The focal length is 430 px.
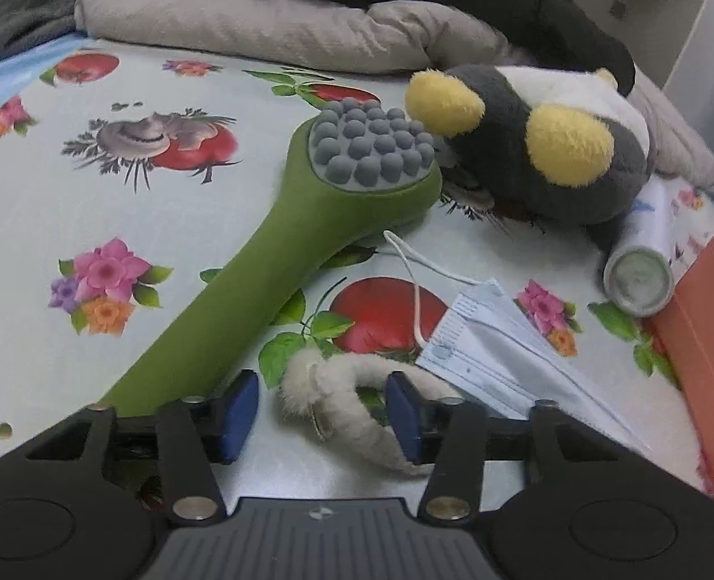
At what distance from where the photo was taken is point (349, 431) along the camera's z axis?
0.501 ft

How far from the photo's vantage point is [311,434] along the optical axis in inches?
6.47

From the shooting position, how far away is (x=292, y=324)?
19.9cm

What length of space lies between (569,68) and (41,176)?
1.765 ft

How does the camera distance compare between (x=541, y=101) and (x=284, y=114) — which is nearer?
(x=541, y=101)

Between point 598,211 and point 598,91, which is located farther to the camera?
point 598,91

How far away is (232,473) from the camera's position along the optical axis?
0.475ft

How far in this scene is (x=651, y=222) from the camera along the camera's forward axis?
287mm

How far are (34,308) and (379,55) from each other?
0.406 meters

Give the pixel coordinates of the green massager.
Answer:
[278, 260]

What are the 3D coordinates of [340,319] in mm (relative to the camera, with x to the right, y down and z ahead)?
(-8, 14, 208)

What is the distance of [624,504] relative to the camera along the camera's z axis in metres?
0.055

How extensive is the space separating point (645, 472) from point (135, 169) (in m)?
0.283

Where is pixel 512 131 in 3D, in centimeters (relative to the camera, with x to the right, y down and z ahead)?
(11.2, -11.1, 27.6)

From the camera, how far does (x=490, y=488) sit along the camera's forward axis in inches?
6.44

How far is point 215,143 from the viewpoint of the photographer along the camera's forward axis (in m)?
0.277

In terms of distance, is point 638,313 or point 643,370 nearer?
point 643,370

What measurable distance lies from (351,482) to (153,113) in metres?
0.288

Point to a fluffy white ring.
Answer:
(352, 396)
